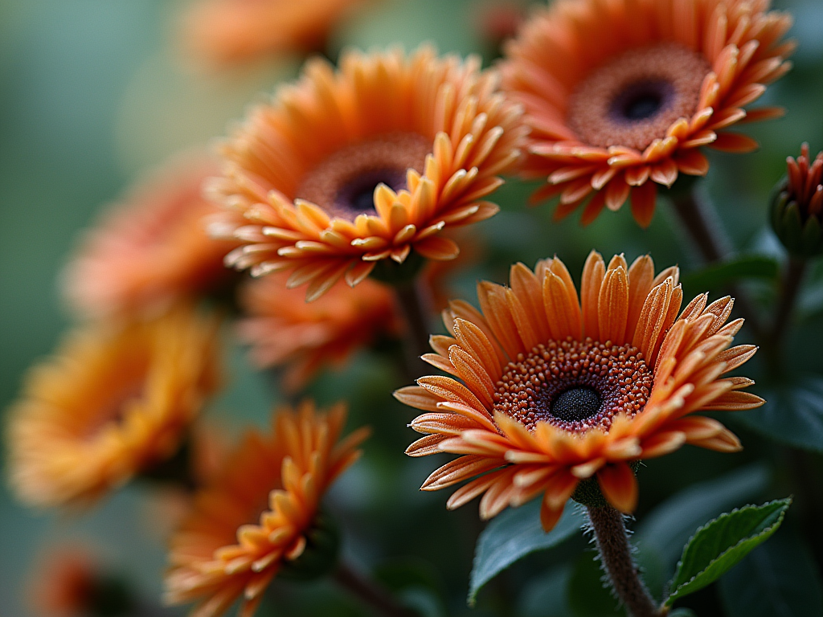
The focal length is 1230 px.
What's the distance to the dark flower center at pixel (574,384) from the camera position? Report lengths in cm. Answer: 24.8cm
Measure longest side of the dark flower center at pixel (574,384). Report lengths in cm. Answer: 3.2cm
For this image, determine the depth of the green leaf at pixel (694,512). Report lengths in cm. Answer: 31.3cm
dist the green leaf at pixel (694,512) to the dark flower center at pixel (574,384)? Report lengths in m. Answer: 0.085m
